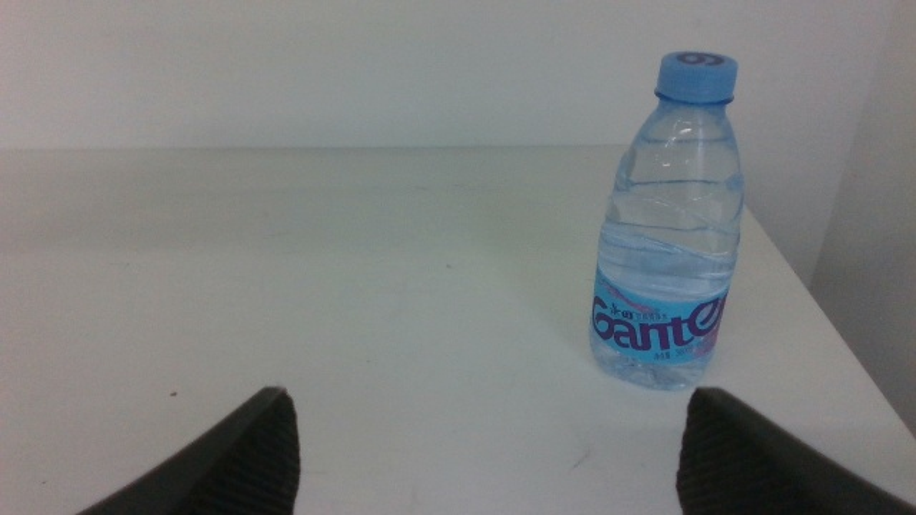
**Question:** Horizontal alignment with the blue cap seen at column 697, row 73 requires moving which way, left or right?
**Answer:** right

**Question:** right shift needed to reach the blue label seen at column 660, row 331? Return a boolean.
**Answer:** true

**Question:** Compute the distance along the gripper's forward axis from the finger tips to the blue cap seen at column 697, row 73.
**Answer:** 17.0 centimeters

